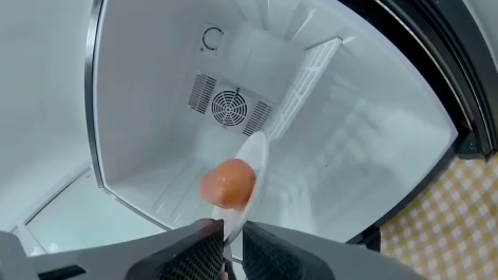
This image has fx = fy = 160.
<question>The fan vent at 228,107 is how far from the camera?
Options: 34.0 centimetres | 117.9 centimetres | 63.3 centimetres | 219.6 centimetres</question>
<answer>34.0 centimetres</answer>
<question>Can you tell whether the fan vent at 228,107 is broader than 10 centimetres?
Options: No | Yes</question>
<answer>No</answer>
